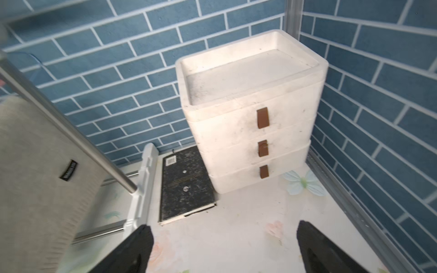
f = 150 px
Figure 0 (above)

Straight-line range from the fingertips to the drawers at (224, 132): 0.209 m.
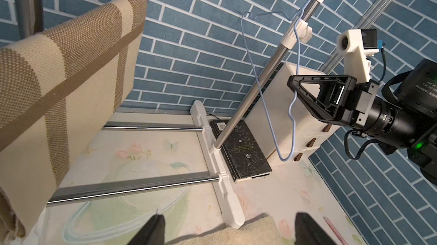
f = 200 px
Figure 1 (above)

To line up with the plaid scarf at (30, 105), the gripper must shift left.
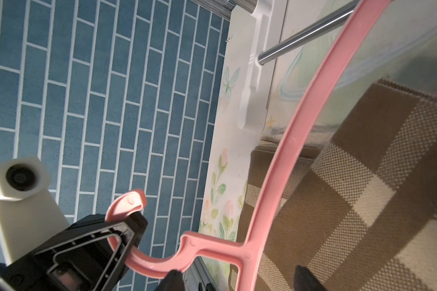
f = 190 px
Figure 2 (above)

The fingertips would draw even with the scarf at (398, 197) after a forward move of 0.049 m.
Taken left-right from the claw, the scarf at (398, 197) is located 0.115 m to the right.
